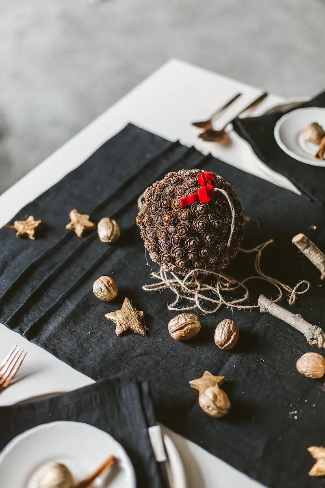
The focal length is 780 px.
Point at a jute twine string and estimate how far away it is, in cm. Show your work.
Pixel: (218, 286)
Opposite edges: (145, 290), (309, 283)
Apparent span = √((309 − 145)² + (290 − 283)²) = 164 px
Real span ≈ 22.0 cm
Distance from the camera = focal length × real span / apparent span = 780 × 22.0 / 164 = 104.6 cm
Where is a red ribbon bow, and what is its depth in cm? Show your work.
Pixel: (202, 191)
Opposite edges: (182, 208), (213, 176)
Apparent span = √((213 − 182)² + (208 − 176)²) = 45 px
Real span ≈ 5.5 cm
Distance from the camera = focal length × real span / apparent span = 780 × 5.5 / 45 = 95.3 cm
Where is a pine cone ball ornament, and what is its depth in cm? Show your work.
Pixel: (191, 224)
Opposite edges: (142, 202), (239, 244)
Apparent span = √((239 − 142)² + (244 − 202)²) = 106 px
Real span ≈ 13.5 cm
Distance from the camera = focal length × real span / apparent span = 780 × 13.5 / 106 = 99.3 cm
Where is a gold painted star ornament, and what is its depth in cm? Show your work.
Pixel: (127, 319)
Opposite edges: (111, 312), (144, 329)
Apparent span = √((144 − 111)² + (329 − 312)²) = 37 px
Real span ≈ 4.9 cm
Distance from the camera = focal length × real span / apparent span = 780 × 4.9 / 37 = 103.3 cm
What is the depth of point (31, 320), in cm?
101.6
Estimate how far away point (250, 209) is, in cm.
116.1
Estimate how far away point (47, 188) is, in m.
1.19
